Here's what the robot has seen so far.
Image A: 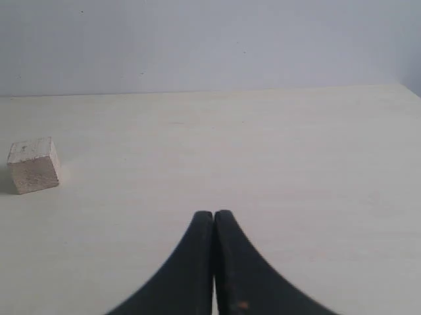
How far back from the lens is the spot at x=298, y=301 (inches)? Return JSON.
{"estimate_in": 2.5}

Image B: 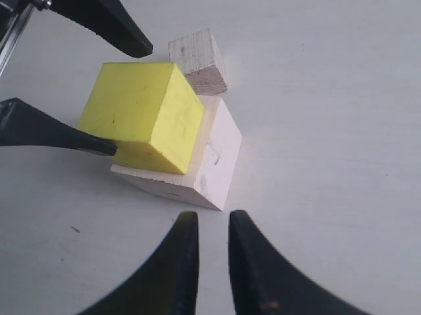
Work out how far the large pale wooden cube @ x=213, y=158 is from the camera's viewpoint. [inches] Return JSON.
{"estimate_in": 10.7}

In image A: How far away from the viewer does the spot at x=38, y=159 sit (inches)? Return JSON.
{"estimate_in": 16.2}

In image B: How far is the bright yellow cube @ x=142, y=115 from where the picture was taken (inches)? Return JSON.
{"estimate_in": 8.2}

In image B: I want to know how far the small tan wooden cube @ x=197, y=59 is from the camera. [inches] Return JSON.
{"estimate_in": 13.1}

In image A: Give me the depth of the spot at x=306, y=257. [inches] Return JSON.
{"estimate_in": 13.2}

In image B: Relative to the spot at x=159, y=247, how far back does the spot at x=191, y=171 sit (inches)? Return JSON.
{"estimate_in": 6.3}

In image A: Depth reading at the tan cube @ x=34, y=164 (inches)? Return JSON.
{"estimate_in": 16.2}

